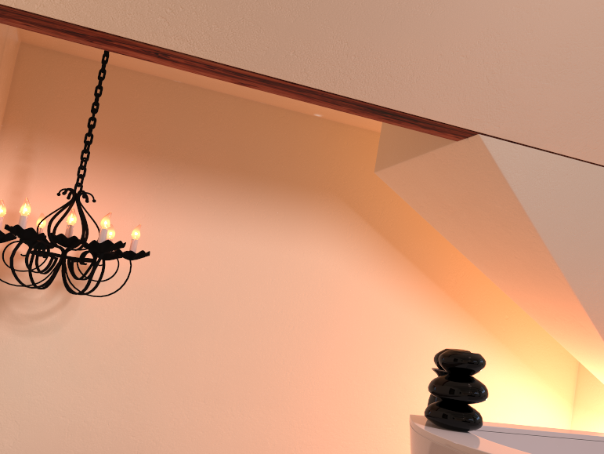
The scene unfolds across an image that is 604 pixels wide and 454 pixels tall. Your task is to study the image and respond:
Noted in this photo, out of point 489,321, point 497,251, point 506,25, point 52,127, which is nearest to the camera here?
point 506,25

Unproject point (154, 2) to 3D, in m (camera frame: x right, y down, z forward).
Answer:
(-0.38, -0.57, 1.84)

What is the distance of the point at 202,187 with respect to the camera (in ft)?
10.8

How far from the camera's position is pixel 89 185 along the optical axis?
314 cm

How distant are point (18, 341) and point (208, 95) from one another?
1408mm

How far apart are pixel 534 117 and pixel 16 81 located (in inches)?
86.0

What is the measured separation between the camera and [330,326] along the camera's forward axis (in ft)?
11.3

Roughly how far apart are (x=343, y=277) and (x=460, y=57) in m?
1.67

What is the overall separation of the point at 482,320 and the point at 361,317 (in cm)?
73

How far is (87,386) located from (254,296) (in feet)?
2.80

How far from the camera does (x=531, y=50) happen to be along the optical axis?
200 cm

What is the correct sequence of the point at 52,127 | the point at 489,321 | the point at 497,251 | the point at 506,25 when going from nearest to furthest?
the point at 506,25, the point at 497,251, the point at 52,127, the point at 489,321

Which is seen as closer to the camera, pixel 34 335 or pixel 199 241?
pixel 34 335

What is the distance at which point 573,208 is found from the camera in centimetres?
248

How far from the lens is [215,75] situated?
2093mm

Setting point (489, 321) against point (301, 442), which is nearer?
point (301, 442)

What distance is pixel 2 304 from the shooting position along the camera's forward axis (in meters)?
2.97

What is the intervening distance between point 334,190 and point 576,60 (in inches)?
65.0

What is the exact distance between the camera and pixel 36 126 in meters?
3.10

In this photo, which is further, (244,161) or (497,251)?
(244,161)

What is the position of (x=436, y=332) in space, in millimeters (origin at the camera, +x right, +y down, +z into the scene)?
(716, 561, 3638)

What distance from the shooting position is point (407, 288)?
360 cm

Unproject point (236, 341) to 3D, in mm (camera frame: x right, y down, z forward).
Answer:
(-309, 544, 3285)
